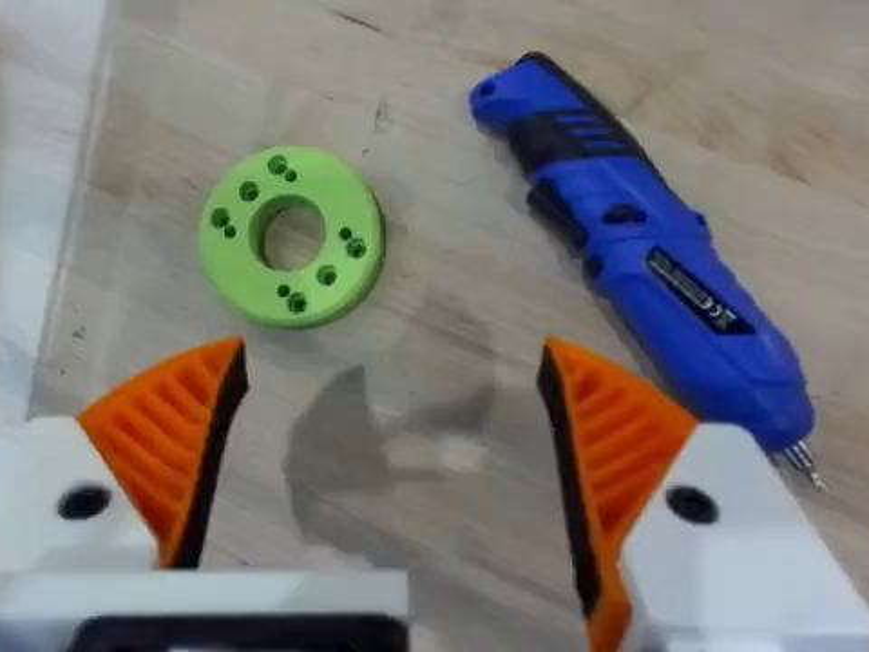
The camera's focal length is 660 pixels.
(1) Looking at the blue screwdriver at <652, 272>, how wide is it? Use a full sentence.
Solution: The estimated width of the blue screwdriver at <652, 272> is 50 millimetres.
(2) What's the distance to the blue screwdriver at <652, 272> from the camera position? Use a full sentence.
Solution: The distance from the camera to the blue screwdriver at <652, 272> is 274 millimetres.
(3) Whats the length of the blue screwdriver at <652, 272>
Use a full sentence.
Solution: The actual length of the blue screwdriver at <652, 272> is close to 227 millimetres.
